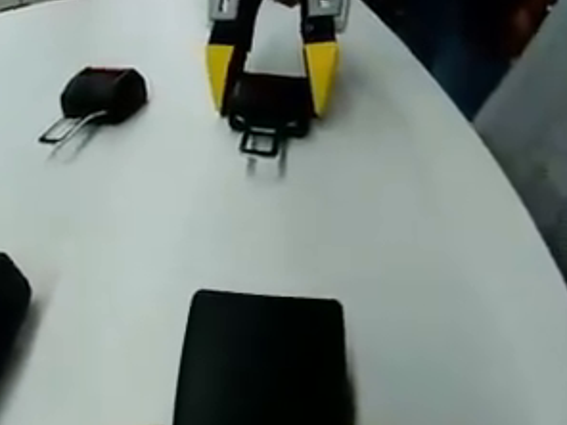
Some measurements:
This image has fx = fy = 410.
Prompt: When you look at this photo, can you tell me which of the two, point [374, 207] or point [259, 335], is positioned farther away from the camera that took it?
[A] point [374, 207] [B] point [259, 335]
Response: A

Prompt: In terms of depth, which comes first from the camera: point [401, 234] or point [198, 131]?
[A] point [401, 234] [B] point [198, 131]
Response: A

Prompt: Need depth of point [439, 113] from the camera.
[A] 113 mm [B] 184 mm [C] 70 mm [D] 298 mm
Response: D

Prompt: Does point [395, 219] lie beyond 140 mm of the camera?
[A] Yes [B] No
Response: A

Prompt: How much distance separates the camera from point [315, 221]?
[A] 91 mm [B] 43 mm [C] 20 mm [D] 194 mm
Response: D

